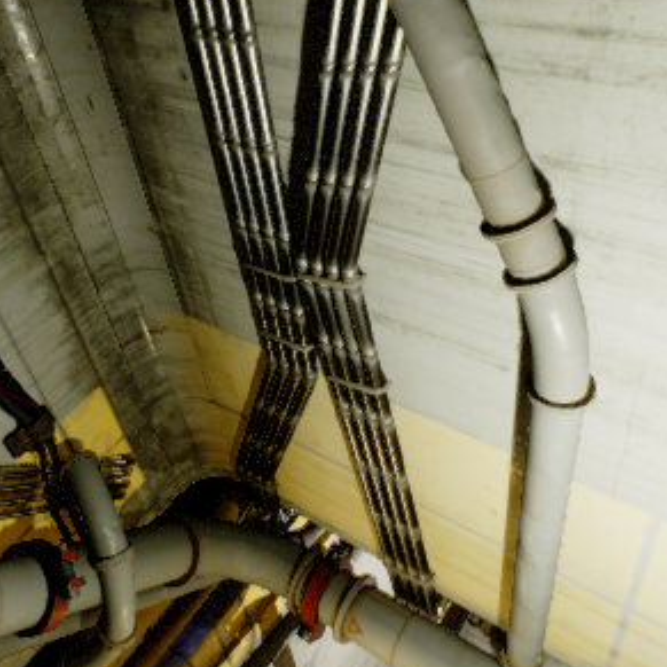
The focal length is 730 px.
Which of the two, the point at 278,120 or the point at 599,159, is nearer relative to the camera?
the point at 599,159

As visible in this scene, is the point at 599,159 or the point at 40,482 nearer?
the point at 599,159

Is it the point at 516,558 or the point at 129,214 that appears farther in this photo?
the point at 129,214

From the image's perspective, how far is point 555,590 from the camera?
5236 millimetres

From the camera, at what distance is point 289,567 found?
6811 mm

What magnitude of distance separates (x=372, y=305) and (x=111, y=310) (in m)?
2.33

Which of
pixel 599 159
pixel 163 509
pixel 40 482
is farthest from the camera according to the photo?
pixel 163 509

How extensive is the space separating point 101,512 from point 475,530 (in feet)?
8.87

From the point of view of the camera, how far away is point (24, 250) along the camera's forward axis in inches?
187

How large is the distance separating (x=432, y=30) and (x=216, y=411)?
14.8 ft

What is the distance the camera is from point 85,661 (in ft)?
19.4

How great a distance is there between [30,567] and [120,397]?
154 cm

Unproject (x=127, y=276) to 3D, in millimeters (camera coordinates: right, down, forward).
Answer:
(-1606, -452, 5530)

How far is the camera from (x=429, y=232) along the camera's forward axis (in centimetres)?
373

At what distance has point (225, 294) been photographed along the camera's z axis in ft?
17.1

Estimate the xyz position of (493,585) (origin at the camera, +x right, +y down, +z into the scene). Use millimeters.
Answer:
(1170, 1863, 5691)

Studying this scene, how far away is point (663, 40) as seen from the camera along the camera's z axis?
2.56 m

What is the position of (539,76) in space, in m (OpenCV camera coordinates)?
(0.79, -1.01, 2.88)

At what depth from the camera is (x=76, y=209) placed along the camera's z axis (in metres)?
5.00

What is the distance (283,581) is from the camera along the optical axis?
22.3ft

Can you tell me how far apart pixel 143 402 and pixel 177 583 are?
164 cm

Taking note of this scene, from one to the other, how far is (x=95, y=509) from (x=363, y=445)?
204 cm

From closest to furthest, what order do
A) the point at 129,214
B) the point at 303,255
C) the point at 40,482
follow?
the point at 303,255 → the point at 129,214 → the point at 40,482
